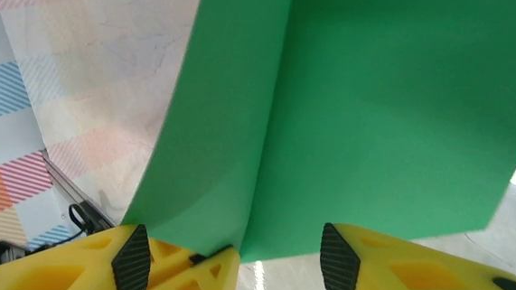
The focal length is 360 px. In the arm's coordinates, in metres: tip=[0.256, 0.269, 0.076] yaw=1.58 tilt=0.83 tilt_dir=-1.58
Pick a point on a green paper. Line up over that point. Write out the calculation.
Green paper: pixel (392, 117)
Going straight down, the gripper lands at: (364, 147)
Gap right in the picture ≈ 0.008 m
Gap up in the picture ≈ 0.015 m
Picture right, in the arm's axes = (cos(yaw), sin(yaw)) = (cos(1.58), sin(1.58)) = (-0.009, 1.000)
Picture up, in the arm's axes = (-sin(yaw), cos(yaw)) = (-1.000, -0.009)
Move = gap right × picture right + gap up × picture up = 0.008 × (-0.009, 1.000) + 0.015 × (-1.000, -0.009) = (-0.015, 0.008) m
Target = tip + move = (0.256, 0.269) + (-0.015, 0.008) = (0.241, 0.277) m
Distance to move = √((-0.015)² + 0.008²) = 0.017 m
Lined up to begin with (within 0.02 m)? 0.017 < 0.02, so yes
